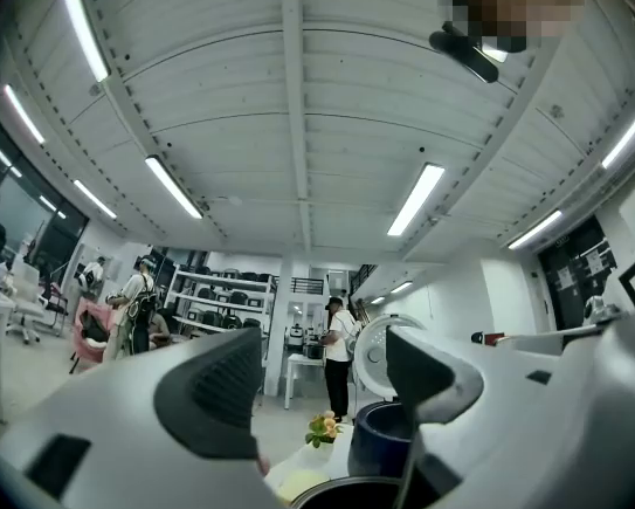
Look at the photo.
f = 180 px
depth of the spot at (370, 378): 18.4 inches.
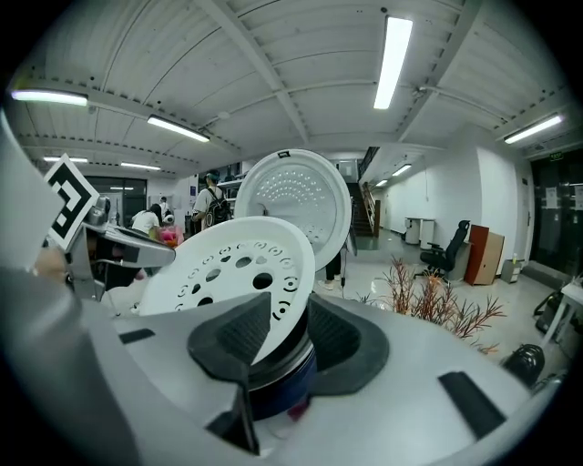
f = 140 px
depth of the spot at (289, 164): 10.9 inches.
